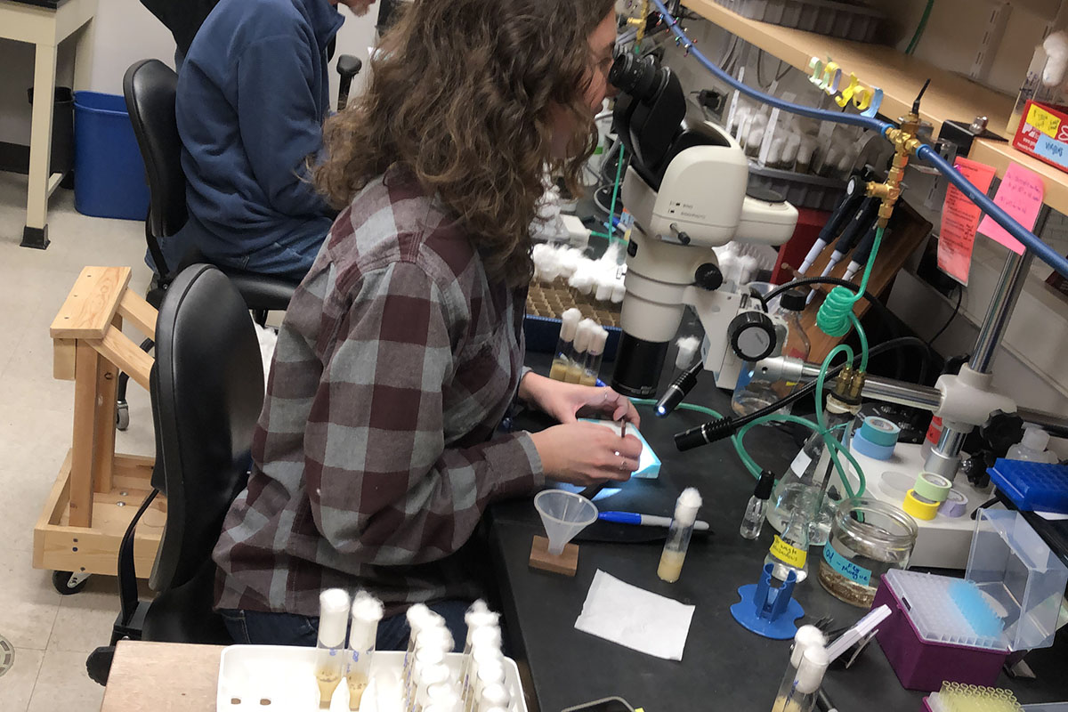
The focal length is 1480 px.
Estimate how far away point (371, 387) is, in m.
1.611
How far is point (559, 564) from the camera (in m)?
1.704
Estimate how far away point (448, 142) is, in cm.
166.9
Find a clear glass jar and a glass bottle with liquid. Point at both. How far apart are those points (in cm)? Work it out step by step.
Clear glass jar: pixel (865, 549), depth ≈ 177.0 cm
Glass bottle with liquid: pixel (813, 477), depth ≈ 194.1 cm
Gap across the image ≈ 7.8 cm
Depth gap = 194.1 − 177.0 = 17.1 cm
Distance = √(gap across the image² + depth gap²) = √(7.8² + 17.1²) = 18.8 cm
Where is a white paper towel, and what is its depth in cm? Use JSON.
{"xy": [635, 617], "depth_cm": 166.4}
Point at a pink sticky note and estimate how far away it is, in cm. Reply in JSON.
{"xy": [961, 221], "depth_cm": 170.4}
